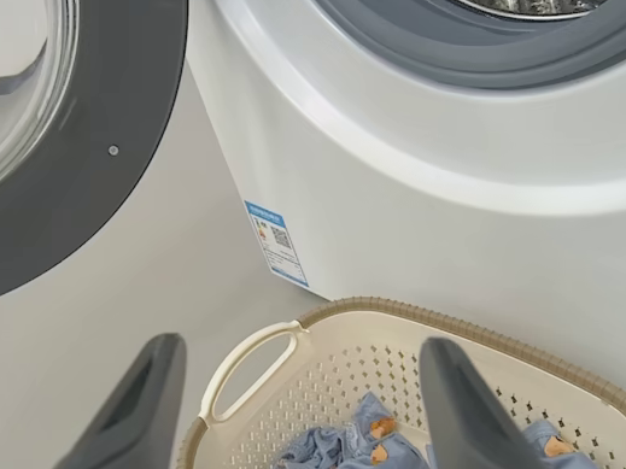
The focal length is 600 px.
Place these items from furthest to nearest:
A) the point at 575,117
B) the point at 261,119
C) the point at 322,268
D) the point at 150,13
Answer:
1. the point at 322,268
2. the point at 261,119
3. the point at 150,13
4. the point at 575,117

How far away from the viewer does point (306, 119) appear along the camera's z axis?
1.569 feet

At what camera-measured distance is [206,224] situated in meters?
0.865

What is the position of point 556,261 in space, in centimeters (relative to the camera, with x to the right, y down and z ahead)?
(15.4, 1.8, 39.1)

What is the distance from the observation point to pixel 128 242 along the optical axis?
872 mm

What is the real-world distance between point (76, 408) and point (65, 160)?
12.36 inches

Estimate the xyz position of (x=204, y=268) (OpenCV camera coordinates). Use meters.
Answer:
(-0.146, 0.046, 0.783)

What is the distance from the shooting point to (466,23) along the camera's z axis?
0.407 meters

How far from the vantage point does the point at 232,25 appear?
474 mm

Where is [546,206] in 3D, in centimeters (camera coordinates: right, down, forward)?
(14.2, -1.6, 37.8)

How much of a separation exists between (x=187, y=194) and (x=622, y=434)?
2.359ft

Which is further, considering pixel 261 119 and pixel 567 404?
pixel 261 119

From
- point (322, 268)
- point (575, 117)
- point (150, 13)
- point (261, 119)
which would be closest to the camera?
point (575, 117)

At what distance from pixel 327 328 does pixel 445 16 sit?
252mm

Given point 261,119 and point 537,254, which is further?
point 261,119

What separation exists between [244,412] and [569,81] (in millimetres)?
317

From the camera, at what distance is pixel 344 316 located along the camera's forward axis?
494mm

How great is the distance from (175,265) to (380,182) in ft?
1.379

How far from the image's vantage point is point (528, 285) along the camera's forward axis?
42.3 centimetres

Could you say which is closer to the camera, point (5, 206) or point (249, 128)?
point (5, 206)

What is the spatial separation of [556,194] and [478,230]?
6.4cm

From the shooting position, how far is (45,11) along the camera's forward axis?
399 millimetres

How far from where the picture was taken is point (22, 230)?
0.463 meters
